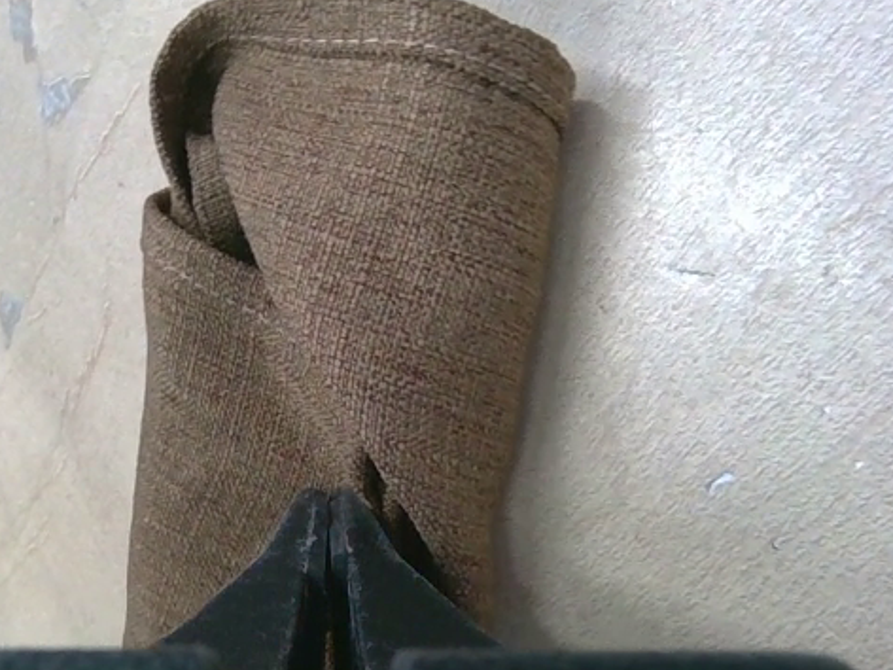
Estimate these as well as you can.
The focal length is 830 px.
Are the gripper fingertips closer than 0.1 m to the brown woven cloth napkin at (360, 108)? yes
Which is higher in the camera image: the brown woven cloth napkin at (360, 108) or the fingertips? the brown woven cloth napkin at (360, 108)
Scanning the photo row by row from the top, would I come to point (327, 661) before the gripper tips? no
